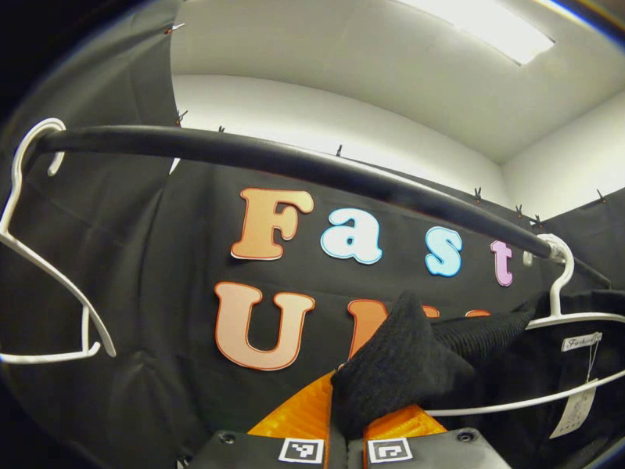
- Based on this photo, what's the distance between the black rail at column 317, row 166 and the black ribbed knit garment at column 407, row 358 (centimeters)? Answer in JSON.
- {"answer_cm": 11.4}
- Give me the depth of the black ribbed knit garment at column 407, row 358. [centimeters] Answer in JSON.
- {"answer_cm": 9.6}
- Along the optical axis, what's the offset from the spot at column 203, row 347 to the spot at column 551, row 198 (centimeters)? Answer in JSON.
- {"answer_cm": 68.9}
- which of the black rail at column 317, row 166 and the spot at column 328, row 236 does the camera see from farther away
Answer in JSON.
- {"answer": "spot at column 328, row 236"}
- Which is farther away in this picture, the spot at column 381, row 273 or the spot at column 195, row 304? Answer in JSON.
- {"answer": "spot at column 381, row 273"}
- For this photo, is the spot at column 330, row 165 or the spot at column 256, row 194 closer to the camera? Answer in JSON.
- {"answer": "spot at column 330, row 165"}
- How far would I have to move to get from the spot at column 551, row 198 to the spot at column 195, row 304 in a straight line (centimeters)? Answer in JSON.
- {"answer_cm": 247.1}
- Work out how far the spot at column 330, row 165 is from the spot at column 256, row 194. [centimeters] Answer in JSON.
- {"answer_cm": 84.9}
